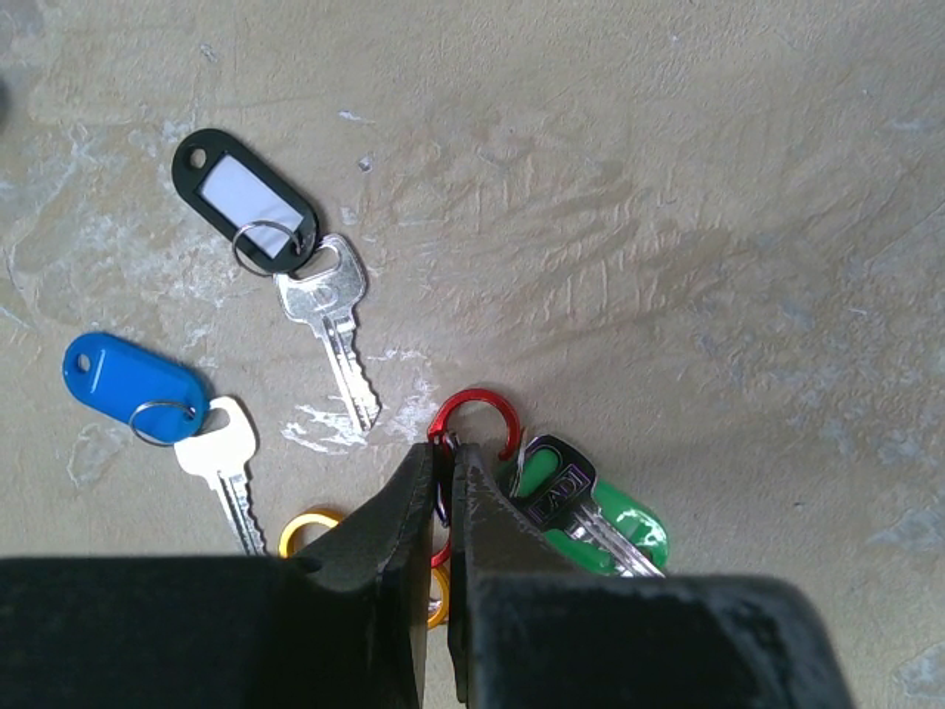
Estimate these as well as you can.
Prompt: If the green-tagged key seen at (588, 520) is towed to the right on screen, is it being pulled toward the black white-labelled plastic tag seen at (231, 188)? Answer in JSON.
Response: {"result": "no"}

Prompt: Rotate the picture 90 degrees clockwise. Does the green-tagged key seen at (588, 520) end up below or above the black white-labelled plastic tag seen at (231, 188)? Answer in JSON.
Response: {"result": "below"}

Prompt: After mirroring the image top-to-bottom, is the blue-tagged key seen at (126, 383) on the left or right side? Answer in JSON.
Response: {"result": "left"}

